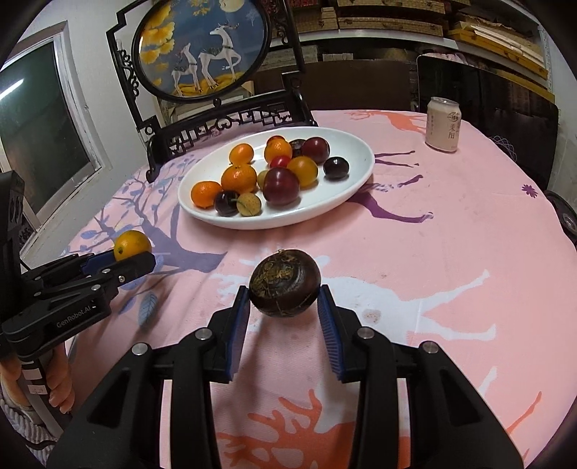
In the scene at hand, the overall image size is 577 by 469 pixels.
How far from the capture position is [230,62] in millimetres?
352

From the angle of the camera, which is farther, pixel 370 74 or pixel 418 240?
pixel 370 74

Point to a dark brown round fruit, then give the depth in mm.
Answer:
[284, 283], 111 mm

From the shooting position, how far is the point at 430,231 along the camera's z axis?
180 millimetres

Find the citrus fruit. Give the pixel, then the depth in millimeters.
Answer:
(132, 244), 151 millimeters

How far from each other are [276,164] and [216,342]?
0.24m

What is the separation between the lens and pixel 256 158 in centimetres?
34.8

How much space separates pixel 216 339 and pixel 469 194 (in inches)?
11.80

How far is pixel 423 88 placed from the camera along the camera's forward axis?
73.8cm

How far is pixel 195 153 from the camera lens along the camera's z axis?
0.45 metres

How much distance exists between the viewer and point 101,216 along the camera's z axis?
360mm

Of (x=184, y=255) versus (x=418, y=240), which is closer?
(x=418, y=240)

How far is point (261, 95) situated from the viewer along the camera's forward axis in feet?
1.36

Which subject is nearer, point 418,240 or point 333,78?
point 418,240

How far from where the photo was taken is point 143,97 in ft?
3.34

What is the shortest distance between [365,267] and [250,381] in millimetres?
123

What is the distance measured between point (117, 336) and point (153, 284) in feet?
0.23

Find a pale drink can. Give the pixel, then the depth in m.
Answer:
(443, 124), 0.260 m

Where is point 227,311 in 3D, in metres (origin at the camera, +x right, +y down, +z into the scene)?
(-0.026, 0.034, 0.094)

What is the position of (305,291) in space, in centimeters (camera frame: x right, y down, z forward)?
(1.0, 2.8, 11.0)
